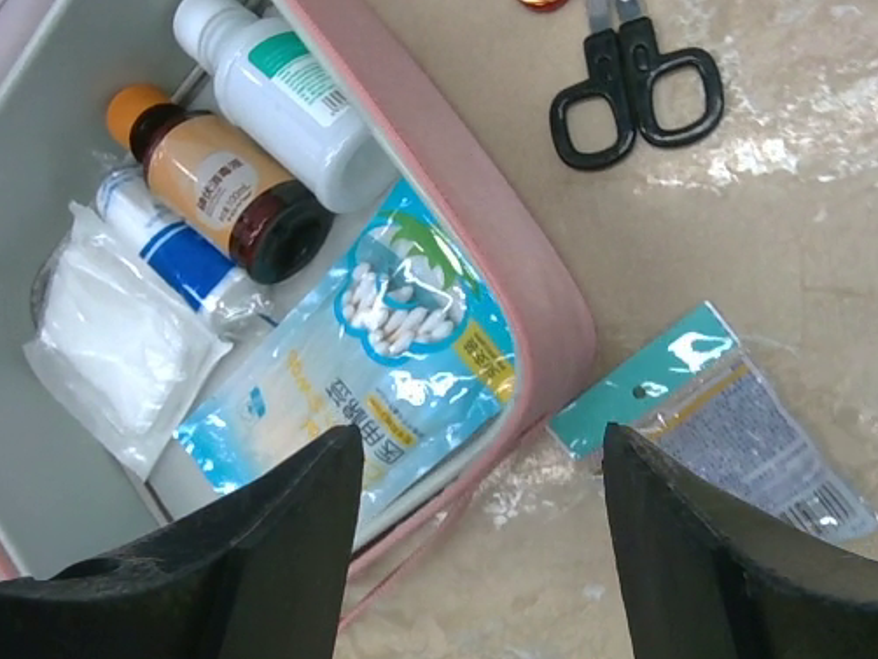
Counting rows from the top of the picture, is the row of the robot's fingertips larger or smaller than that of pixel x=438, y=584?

Smaller

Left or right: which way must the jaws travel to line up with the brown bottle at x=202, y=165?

left

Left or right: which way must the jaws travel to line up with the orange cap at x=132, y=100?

left

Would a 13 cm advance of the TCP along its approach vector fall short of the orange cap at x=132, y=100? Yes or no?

Yes

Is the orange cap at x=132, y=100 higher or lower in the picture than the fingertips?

Higher

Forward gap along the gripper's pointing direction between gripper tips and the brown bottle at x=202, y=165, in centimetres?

14.5

